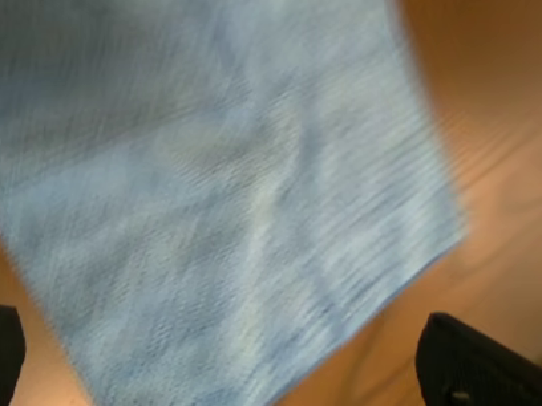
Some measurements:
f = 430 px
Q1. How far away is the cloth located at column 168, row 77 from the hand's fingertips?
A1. About 6.5 in

